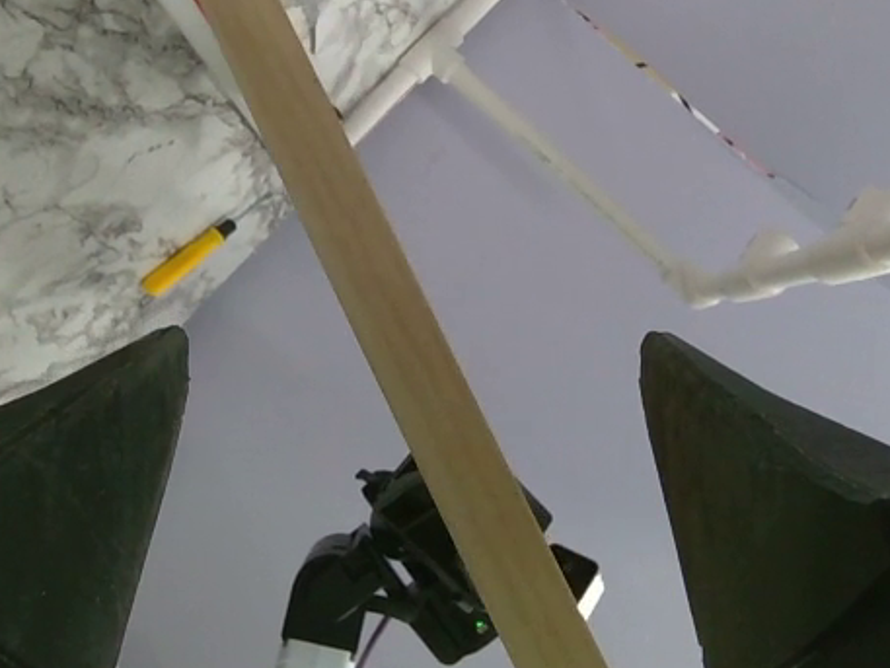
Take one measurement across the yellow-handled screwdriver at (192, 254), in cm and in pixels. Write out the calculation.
Actual size ~ 10.1 cm
Edges: (145, 291), (235, 223)
Size in the image = sqrt((235 - 145)**2 + (291 - 223)**2) = 113 px
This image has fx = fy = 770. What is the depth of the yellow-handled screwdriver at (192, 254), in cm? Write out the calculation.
Depth = focal length * actual size / size in the image = 770 * 10.1 / 113 = 68.8 cm
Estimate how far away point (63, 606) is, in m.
0.100
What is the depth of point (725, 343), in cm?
92.3
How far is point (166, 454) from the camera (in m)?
0.137
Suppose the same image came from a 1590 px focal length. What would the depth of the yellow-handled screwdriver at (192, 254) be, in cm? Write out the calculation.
Depth = focal length * actual size / size in the image = 1590 * 10.1 / 113 = 142.1 cm
